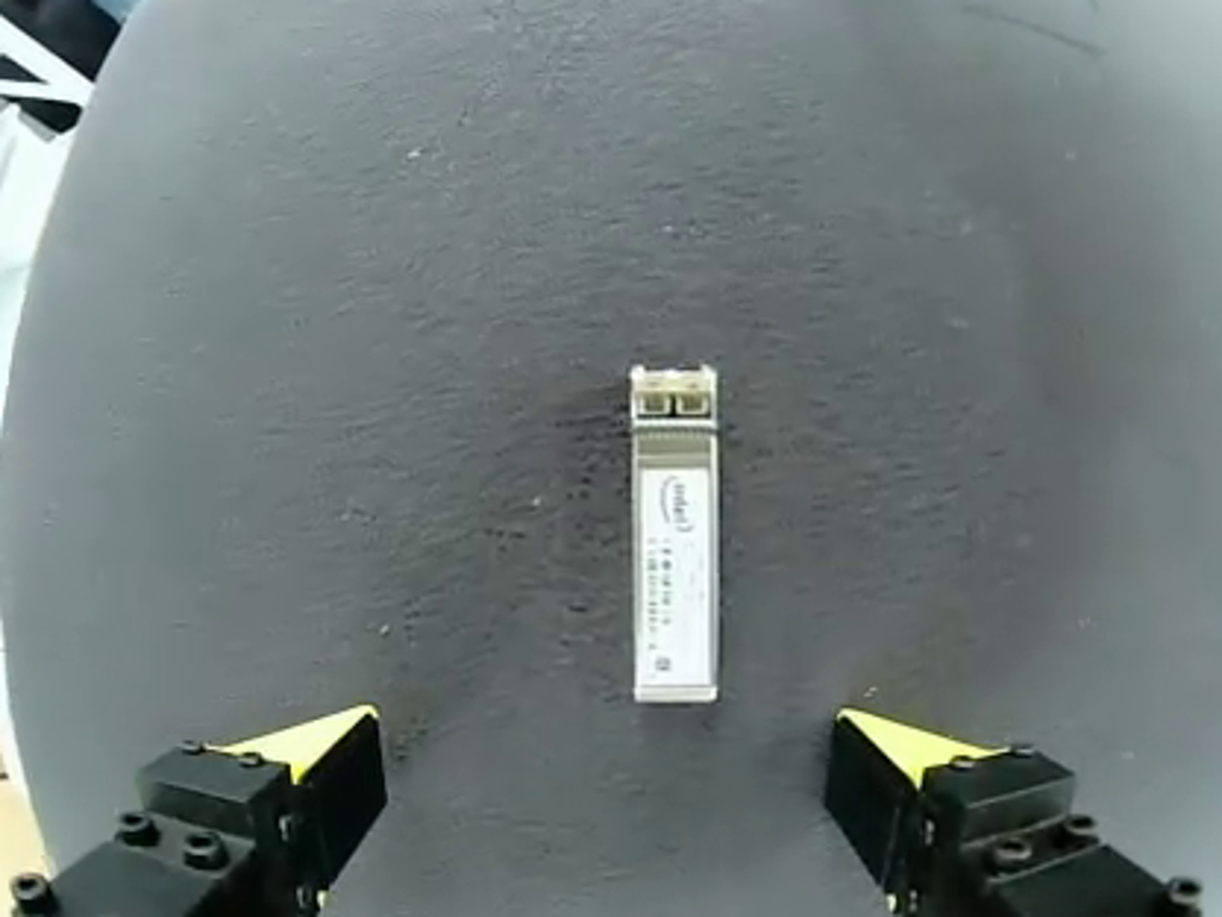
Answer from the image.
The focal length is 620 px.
**What would a ruler say the small silver metal optical module is, lengthwise (cm)? A rough figure will do.**
Around 6 cm

**Guess how far the small silver metal optical module is from the lens. Answer in cm. A rough figure will do.**
Around 10 cm

